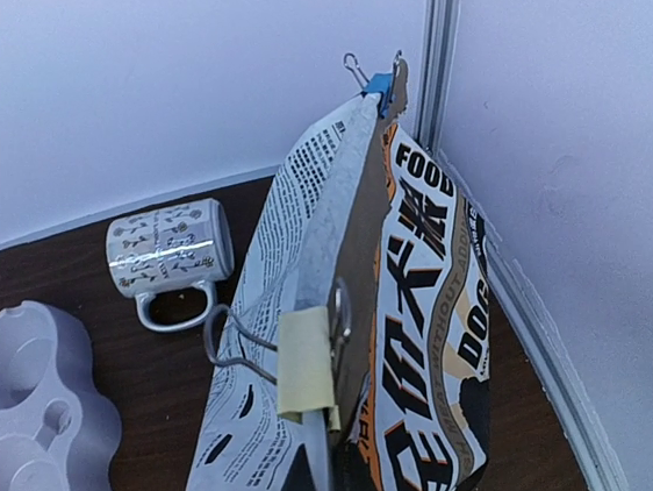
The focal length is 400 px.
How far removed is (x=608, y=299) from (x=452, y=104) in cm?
32.9

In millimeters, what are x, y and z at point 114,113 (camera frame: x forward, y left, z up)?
(422, 263, 164)

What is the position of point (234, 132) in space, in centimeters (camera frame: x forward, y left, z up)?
(49.8, 12.2, 15.0)

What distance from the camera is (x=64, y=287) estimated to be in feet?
1.392

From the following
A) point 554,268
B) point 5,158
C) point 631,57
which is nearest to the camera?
point 631,57

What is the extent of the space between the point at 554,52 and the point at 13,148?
25.01 inches

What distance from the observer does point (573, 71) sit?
0.898ft

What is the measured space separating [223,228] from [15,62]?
33.1 cm

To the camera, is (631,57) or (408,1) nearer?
(631,57)

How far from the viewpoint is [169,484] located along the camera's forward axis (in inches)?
11.28

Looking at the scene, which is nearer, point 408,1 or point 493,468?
point 493,468

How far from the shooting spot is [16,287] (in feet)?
1.398

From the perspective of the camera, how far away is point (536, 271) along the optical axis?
1.301 ft

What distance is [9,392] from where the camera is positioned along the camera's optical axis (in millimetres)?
319

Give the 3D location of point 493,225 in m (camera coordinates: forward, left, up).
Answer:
(0.470, -0.212, 0.026)

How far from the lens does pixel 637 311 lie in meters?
0.258

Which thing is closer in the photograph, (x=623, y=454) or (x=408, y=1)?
(x=623, y=454)

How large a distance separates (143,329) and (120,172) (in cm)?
23.1

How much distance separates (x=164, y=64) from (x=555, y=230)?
0.468m

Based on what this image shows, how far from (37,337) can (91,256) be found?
0.133m

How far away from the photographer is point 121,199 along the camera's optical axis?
51.6 centimetres

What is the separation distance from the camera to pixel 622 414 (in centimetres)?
27.3

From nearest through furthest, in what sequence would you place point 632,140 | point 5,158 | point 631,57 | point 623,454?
point 631,57 < point 632,140 < point 623,454 < point 5,158
